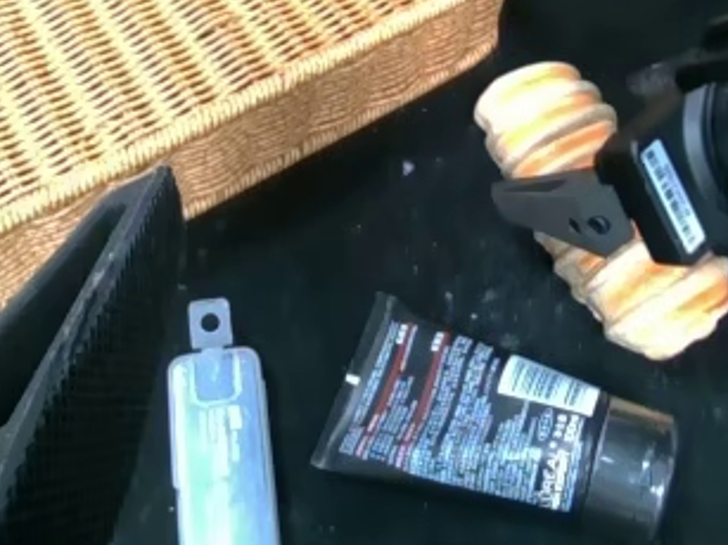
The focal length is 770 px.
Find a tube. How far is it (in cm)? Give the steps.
Pixel: (461, 420)
Opposite edges: (344, 378), (661, 504)
Apparent span = √((661 - 344)² + (504 - 378)²) = 341 px
Physical span ≈ 12.8 cm
Depth = focal length · physical span / apparent span = 770 · 12.8 / 341 = 28.9 cm
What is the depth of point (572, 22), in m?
0.414
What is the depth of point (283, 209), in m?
0.348
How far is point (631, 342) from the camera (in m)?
0.316
